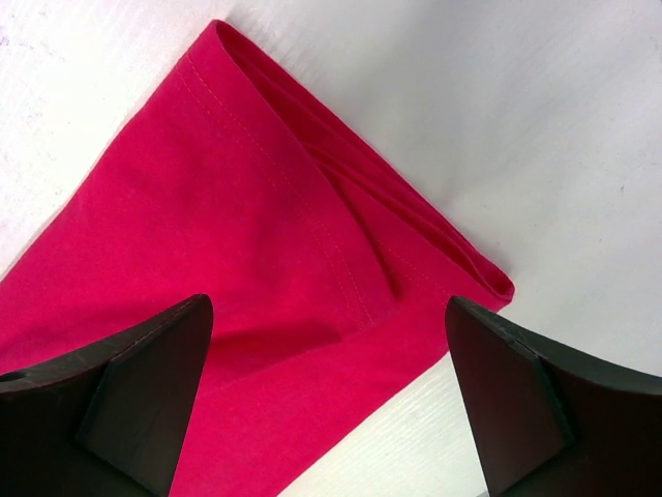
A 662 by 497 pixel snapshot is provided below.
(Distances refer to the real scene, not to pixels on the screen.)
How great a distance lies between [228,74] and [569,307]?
7.55 inches

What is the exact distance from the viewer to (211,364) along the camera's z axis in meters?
0.214

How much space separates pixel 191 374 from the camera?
0.128 metres

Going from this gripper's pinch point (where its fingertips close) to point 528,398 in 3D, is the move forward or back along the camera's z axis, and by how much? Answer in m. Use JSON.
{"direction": "back", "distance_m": 0.065}

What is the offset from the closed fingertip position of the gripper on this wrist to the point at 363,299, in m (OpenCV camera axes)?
(0.019, 0.006, 0.044)

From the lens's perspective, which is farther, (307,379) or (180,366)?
(307,379)

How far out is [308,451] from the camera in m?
0.244

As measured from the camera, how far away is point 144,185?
174 millimetres

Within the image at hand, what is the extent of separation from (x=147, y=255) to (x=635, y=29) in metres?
0.220

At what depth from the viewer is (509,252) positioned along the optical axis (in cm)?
19.0

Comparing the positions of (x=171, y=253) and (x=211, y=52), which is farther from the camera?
(x=171, y=253)

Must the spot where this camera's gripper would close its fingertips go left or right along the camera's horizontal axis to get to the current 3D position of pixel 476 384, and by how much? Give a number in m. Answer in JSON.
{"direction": "right", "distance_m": 0.045}

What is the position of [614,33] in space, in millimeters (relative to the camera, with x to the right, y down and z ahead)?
(107, -80, 151)

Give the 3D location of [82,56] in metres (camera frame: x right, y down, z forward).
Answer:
(-0.094, -0.073, 0.154)

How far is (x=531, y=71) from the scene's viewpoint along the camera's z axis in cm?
15.7

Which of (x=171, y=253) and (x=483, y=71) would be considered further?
(x=171, y=253)

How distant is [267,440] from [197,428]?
4.1cm

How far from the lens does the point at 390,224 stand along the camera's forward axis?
178 millimetres

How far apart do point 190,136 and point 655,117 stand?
0.189m

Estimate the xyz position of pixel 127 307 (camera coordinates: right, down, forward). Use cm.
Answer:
(-10.0, 3.0, 20.1)

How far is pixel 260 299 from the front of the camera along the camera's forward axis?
198mm

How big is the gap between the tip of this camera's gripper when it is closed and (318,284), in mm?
43

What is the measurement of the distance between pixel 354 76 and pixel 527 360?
0.120m

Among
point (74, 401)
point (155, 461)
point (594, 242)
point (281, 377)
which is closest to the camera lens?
point (74, 401)

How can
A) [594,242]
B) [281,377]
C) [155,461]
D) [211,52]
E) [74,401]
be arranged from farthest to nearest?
[281,377]
[594,242]
[211,52]
[155,461]
[74,401]

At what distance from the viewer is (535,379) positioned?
0.081 meters

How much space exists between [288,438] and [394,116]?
188 millimetres
